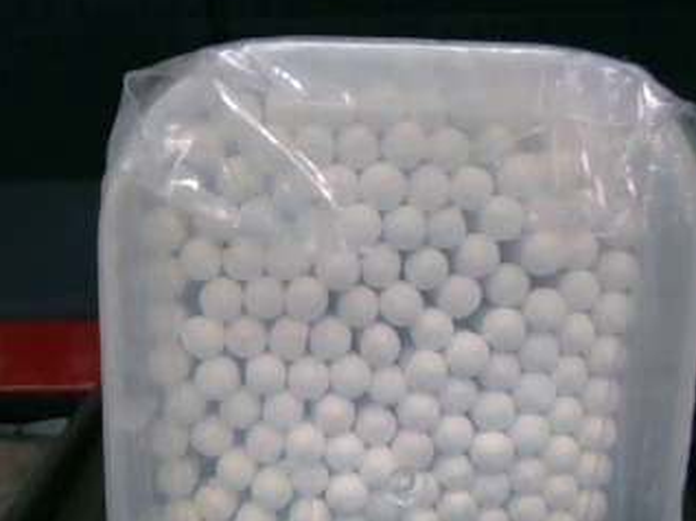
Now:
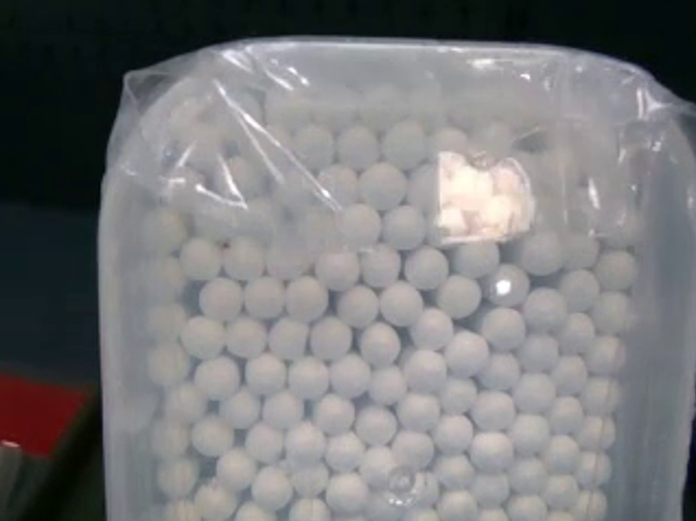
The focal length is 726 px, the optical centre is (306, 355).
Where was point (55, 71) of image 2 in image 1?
out of view
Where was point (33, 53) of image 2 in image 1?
out of view
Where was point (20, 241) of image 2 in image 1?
out of view
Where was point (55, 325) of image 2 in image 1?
out of view
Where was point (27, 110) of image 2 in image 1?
out of view
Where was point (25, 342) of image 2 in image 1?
out of view
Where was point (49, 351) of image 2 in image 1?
out of view
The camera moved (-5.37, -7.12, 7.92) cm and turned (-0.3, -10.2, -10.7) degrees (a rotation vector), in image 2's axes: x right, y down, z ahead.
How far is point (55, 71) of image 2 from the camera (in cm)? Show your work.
Same point in image 1: out of view, so can't triangulate
Estimated depth ≈ 56.2 cm
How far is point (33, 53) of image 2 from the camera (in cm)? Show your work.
Same point in image 1: out of view, so can't triangulate
Estimated depth ≈ 55.8 cm
